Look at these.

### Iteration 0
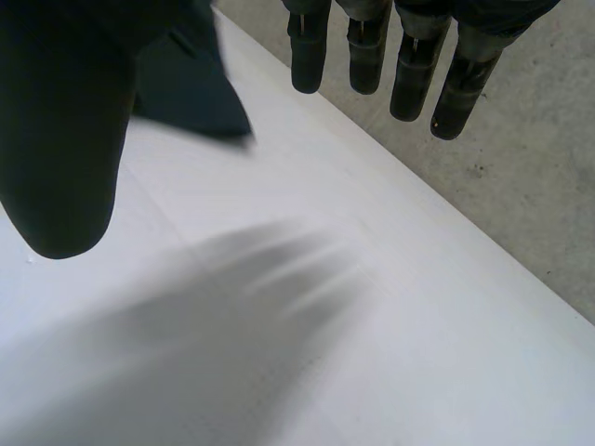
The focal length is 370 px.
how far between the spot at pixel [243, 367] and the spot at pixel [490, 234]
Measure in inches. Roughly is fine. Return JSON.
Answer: {"answer_in": 22}
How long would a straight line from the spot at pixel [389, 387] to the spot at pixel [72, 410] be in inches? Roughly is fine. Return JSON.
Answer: {"answer_in": 6}

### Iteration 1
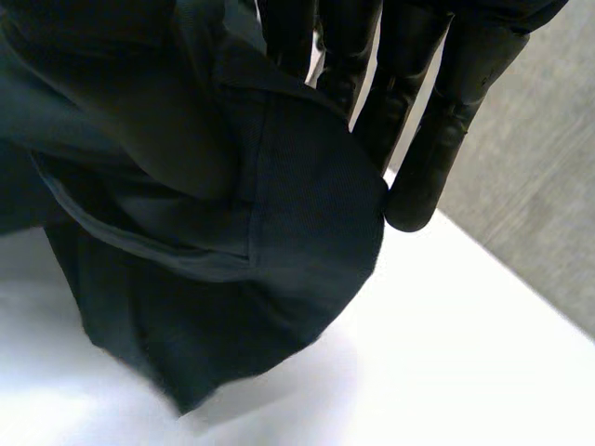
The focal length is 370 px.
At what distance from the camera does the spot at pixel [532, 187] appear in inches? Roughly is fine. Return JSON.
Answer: {"answer_in": 23}
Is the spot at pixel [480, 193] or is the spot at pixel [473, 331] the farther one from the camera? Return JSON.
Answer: {"answer": "spot at pixel [480, 193]"}
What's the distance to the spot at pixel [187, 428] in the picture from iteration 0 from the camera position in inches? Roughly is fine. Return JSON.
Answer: {"answer_in": 6}

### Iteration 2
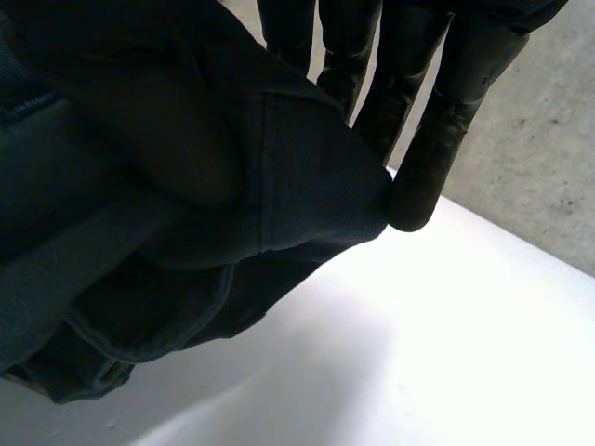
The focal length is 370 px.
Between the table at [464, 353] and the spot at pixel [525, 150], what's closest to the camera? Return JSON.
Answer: {"answer": "table at [464, 353]"}
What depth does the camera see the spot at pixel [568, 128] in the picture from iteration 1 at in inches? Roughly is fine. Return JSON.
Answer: {"answer_in": 22}
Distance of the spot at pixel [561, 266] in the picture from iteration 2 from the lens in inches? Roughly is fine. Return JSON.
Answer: {"answer_in": 20}
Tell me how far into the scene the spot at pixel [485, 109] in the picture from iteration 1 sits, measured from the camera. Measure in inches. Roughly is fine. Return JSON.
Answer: {"answer_in": 25}
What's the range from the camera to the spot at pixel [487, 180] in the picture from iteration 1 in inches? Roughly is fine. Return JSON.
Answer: {"answer_in": 25}
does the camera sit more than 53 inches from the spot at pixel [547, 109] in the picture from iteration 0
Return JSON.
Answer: {"answer": false}
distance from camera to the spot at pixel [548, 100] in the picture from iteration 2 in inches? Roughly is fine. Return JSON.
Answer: {"answer_in": 20}
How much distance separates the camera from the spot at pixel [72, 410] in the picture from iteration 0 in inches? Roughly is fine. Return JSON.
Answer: {"answer_in": 5}
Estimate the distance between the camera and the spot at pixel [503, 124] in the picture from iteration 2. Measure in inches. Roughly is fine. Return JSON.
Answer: {"answer_in": 22}
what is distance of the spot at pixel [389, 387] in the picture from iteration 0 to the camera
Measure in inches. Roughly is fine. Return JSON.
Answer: {"answer_in": 9}
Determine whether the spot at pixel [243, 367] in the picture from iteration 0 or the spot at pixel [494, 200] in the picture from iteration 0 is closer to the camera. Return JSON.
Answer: {"answer": "spot at pixel [243, 367] in the picture from iteration 0"}
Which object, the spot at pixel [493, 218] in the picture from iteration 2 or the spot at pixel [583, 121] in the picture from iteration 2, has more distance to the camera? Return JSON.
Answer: {"answer": "spot at pixel [493, 218] in the picture from iteration 2"}
